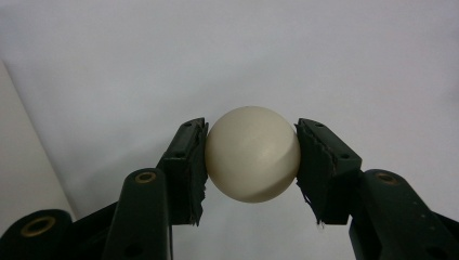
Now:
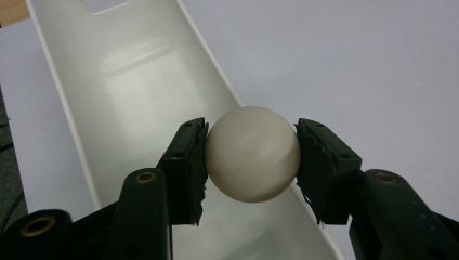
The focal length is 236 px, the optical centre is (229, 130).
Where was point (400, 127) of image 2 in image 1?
hidden
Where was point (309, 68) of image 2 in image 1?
[189, 95]
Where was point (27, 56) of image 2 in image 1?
out of view
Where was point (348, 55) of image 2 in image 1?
[238, 76]
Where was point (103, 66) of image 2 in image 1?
out of view
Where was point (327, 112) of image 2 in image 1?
hidden
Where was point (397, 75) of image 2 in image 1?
[295, 98]
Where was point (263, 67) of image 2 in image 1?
[130, 97]
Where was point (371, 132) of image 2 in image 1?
hidden
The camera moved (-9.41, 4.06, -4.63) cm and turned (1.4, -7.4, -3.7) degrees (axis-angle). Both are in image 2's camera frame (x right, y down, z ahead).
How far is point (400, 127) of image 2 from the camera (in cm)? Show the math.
In image 1: hidden, so can't triangulate
Estimated depth ≈ 23.4 cm
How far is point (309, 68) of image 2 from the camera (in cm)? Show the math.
In image 1: (189, 95)
Lens distortion: small
Without the rotation = (189, 95) rotated by (-1.4, 7.4, 3.7) degrees = (222, 100)
Shift in x = 222 - 309 = -87 px
Pixels from centre = 222 - 229 = -7 px
Depth = (focal length × move right - pixels from centre × move ahead) / shift = (236 × (-9.41) - (-7) × (-4.63)) / (-87) = (-2220.76 - 32.41) / (-87) = -2253.17 / (-87) = 25.9 cm
